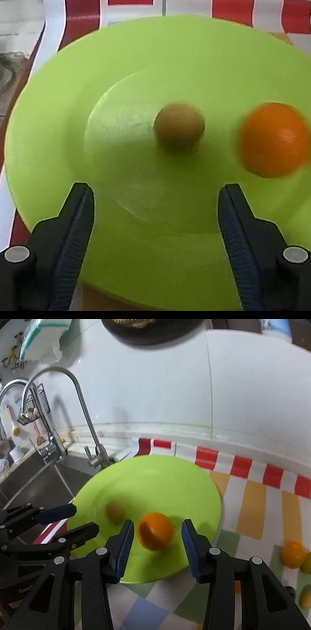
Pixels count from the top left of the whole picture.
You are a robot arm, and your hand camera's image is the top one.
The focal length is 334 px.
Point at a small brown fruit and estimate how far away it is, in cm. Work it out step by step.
Pixel: (179, 127)
Opposite edges: (165, 149), (191, 105)
Size in the image = √((191 - 165)² + (149 - 105)²) = 51 px
Real size ≈ 2.9 cm
Depth = focal length × real size / size in the image = 334 × 2.9 / 51 = 19.0 cm
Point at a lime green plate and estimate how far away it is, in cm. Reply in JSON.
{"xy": [214, 254], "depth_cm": 14.3}
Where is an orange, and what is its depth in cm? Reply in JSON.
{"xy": [275, 140], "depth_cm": 17.0}
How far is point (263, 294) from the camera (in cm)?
6.9
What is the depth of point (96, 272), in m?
0.128
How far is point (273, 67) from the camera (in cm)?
23.7
